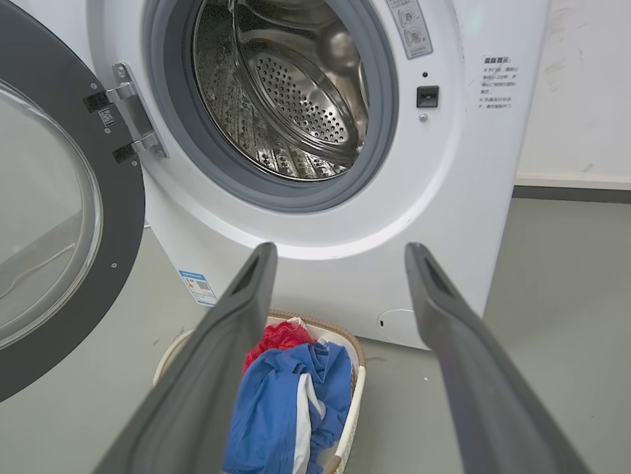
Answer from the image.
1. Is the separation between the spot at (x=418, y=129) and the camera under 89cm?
Yes.
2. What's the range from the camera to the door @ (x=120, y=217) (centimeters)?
49.9
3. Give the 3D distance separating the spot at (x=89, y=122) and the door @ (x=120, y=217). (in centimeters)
13.7
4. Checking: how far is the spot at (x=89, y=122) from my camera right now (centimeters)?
43.5
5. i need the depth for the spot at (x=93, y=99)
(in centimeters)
43.1
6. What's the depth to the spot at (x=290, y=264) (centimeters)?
56.1
